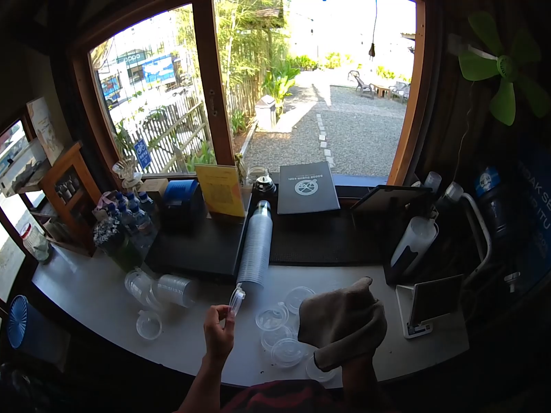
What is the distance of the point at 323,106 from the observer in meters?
5.234

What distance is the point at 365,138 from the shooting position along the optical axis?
12.527ft

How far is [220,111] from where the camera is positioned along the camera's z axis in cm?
73.1

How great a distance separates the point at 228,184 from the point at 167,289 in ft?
1.272

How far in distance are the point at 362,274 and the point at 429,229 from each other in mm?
287

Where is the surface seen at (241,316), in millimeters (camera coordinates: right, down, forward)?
(-102, 334, 577)

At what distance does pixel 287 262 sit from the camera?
0.747m

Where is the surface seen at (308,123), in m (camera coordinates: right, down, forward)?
(0.728, -1.807, 4.341)

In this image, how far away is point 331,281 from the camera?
2.172ft

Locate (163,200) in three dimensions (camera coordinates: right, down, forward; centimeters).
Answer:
(-42.2, -2.0, 71.8)

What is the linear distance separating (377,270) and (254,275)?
44.0cm

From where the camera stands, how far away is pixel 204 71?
0.615m

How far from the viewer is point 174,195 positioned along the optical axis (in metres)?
0.717

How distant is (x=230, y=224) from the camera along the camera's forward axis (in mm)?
753

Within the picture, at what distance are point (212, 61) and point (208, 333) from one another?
2.654 feet

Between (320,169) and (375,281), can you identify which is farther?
(320,169)

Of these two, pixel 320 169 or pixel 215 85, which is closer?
pixel 215 85

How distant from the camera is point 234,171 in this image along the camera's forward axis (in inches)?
25.06

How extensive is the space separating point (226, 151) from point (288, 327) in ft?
2.283

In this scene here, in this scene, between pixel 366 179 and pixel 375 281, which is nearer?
pixel 375 281

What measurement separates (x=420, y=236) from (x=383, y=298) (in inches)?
10.06
